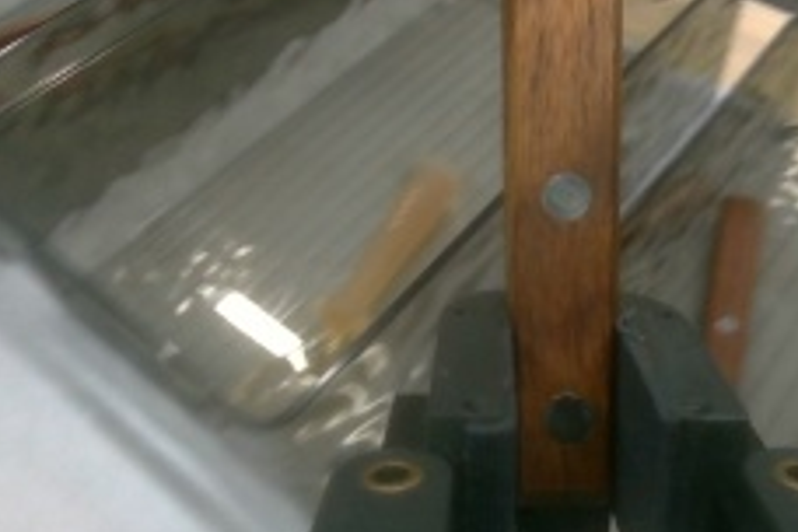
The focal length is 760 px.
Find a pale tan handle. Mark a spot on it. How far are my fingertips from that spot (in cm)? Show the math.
Where the fingertips would meet: pixel (548, 360), depth: about 11.2 cm
Pale tan handle: pixel (404, 236), depth: about 28.6 cm
Ahead = object depth - fingertip depth = 28.6 - 11.2 = 17.4 cm
Right of the fingertips: about -4.0 cm
Down from the fingertips: about -3.4 cm
Total distance = sqrt(ahead^2 + right^2 + down^2) = sqrt(17.4^2 + (-4.0)^2 + (-3.4)^2) = 18.2 cm
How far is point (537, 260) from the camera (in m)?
0.083
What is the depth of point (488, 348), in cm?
8.4
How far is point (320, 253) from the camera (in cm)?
29.9
